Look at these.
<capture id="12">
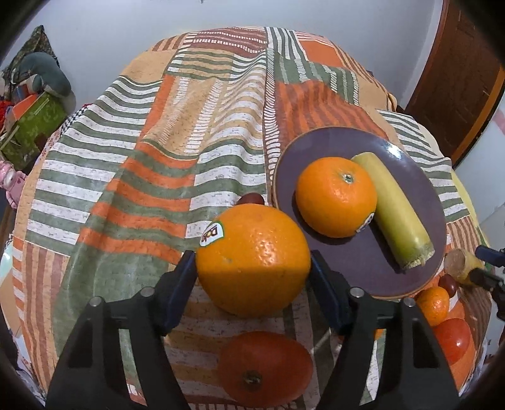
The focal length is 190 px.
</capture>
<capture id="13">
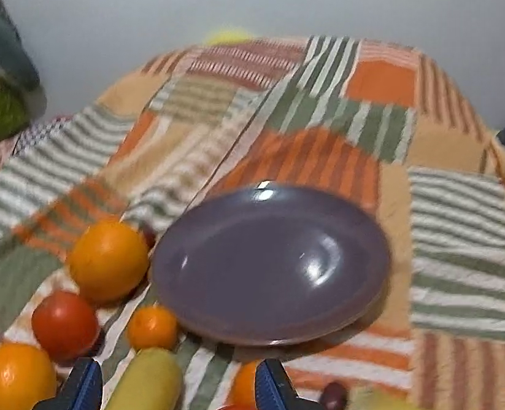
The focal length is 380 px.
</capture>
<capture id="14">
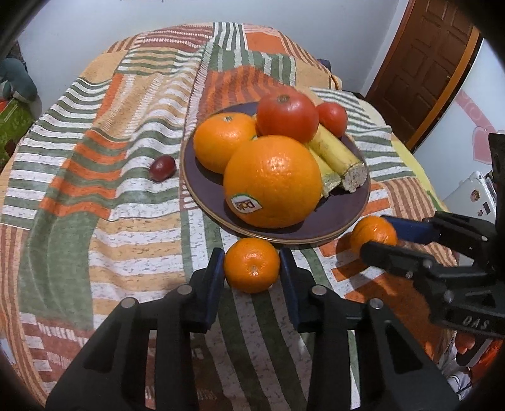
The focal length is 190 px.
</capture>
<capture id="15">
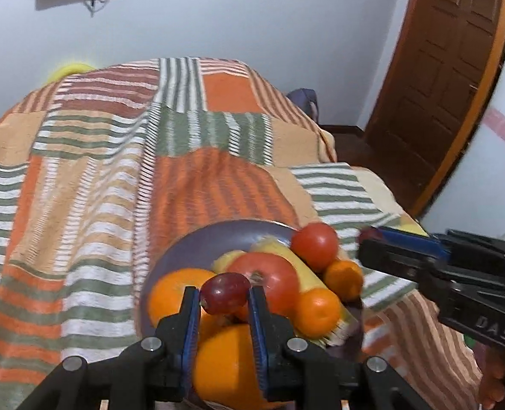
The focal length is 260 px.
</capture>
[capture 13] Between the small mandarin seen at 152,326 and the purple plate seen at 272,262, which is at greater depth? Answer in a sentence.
That would be the purple plate.
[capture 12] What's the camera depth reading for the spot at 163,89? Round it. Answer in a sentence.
That's 10 inches.
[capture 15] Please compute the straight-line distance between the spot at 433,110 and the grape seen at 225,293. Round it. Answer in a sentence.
It's about 83 inches.
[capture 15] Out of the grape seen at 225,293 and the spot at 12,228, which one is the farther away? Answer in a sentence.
I think the spot at 12,228.
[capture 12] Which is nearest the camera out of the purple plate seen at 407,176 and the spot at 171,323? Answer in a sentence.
The spot at 171,323 is nearer.
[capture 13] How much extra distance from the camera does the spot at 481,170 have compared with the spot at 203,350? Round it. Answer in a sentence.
The spot at 481,170 is 10 inches farther back.
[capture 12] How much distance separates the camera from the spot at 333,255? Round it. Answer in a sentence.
I'd estimate 5 inches.
